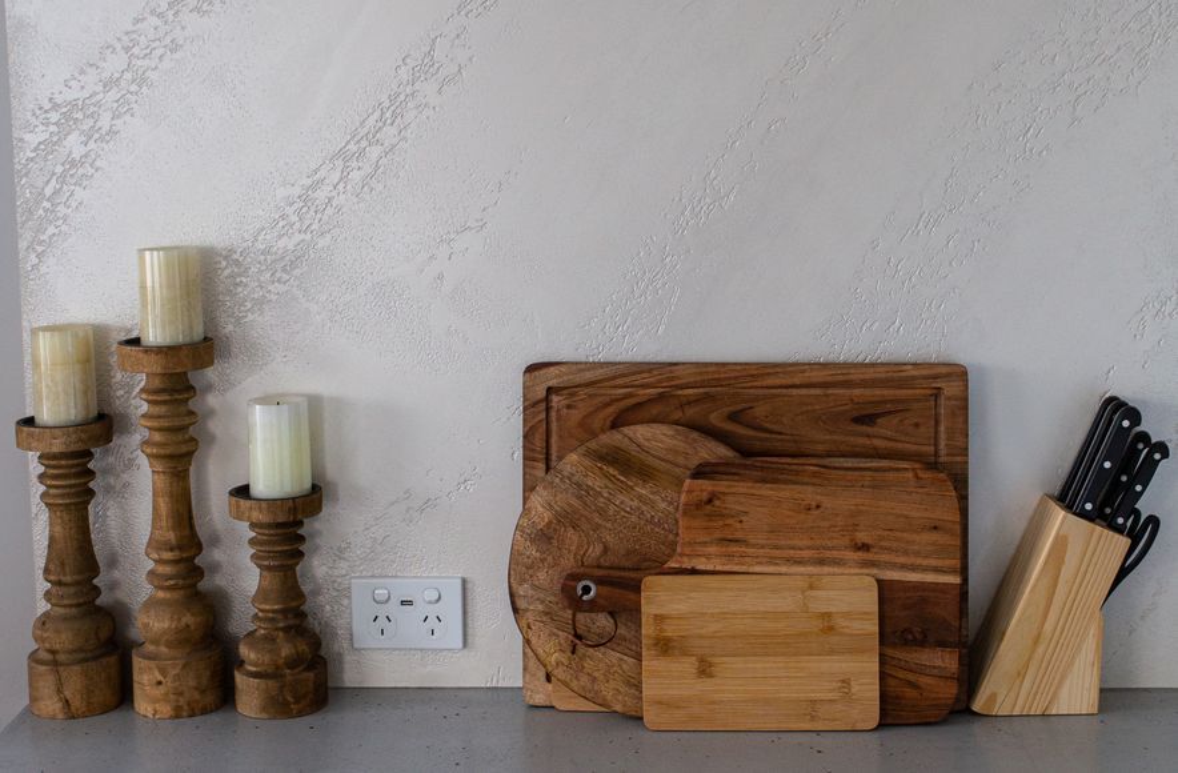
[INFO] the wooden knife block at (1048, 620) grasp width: 0.11 m
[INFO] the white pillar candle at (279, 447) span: 0.10 m
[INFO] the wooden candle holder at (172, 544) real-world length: 0.37 m
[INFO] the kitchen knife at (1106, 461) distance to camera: 1.90 m
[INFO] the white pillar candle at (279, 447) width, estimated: 0.06 m
